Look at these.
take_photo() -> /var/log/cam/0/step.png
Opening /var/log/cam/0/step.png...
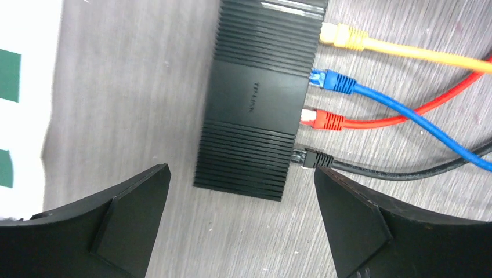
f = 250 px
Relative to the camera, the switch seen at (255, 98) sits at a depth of 164 mm.
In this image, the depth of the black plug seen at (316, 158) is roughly 184 mm.
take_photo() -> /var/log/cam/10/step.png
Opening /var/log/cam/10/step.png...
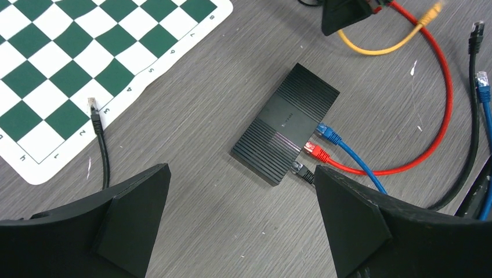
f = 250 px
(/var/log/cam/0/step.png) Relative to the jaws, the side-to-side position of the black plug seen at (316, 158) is 55 mm to the right.
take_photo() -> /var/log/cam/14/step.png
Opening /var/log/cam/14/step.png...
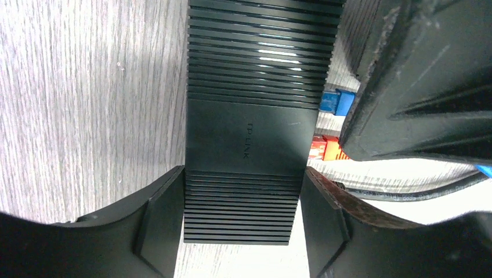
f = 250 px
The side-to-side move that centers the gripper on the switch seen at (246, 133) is 3 mm to the right.
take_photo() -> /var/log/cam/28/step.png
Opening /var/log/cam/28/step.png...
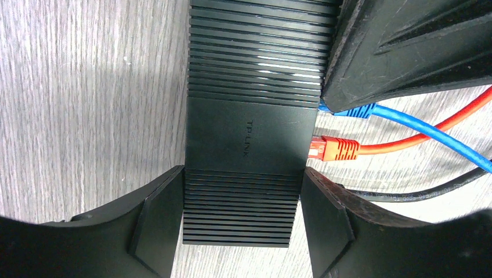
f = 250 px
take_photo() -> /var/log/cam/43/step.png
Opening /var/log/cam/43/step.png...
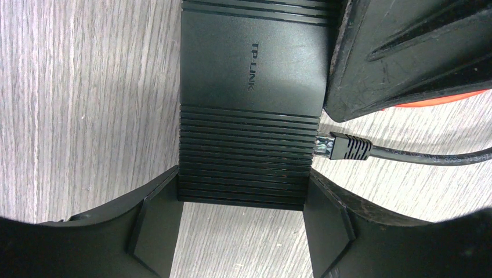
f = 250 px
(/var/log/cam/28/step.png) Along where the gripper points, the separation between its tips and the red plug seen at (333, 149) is 6 mm.
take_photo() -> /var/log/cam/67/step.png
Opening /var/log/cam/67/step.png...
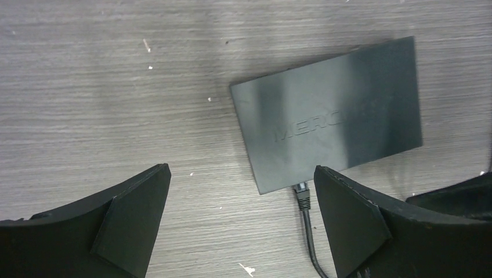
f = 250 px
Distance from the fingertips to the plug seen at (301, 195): 111 mm.
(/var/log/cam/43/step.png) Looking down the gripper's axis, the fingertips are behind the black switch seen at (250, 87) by 6 mm.
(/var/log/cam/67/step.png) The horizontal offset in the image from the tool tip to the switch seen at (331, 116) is 75 mm to the right.
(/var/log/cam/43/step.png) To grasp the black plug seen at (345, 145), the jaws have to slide right.
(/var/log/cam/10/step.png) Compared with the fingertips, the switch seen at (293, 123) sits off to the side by 59 mm to the right.
